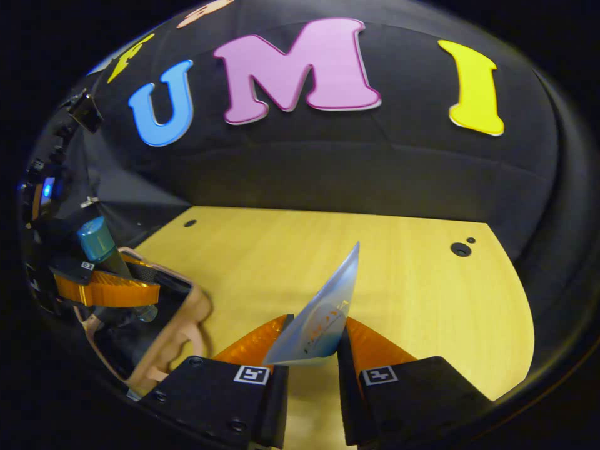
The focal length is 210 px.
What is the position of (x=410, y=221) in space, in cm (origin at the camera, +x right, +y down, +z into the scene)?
(29.2, -1.2, 47.7)

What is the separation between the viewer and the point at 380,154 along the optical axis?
0.400 m

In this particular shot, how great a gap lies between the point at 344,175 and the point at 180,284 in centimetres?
45.7

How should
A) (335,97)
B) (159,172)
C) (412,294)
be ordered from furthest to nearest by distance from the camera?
1. (159,172)
2. (335,97)
3. (412,294)

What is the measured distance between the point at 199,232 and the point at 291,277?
1.343 ft

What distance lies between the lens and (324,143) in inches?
16.69

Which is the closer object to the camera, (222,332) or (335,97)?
(222,332)

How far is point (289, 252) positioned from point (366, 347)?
1.220ft

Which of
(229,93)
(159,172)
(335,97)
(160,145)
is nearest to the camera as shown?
(335,97)

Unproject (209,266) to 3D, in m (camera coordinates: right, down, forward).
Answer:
(-0.231, 0.117, 0.461)

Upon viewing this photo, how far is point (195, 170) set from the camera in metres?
0.600

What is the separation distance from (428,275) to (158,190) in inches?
41.40

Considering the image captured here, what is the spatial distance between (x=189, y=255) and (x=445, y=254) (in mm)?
666

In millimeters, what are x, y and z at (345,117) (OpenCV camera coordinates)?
(92, -261, 365)

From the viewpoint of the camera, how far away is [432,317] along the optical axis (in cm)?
23.7

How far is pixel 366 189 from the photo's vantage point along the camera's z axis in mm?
478

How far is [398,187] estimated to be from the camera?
44.2 cm

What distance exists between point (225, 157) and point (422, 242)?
1.914 feet

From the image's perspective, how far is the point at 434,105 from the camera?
0.899 feet

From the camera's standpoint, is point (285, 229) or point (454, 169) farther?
point (285, 229)

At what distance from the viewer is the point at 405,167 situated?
399mm

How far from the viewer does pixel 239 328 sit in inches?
11.56

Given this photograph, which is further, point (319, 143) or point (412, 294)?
point (319, 143)
